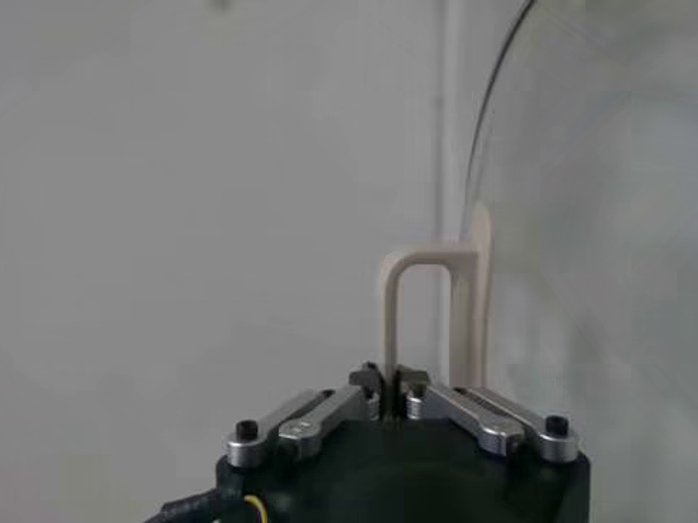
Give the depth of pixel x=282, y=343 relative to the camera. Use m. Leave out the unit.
0.594

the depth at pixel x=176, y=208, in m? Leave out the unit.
0.560

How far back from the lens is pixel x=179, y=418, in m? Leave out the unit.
0.603

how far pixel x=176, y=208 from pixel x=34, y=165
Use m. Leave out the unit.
0.166

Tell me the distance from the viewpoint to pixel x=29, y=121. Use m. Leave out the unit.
0.536

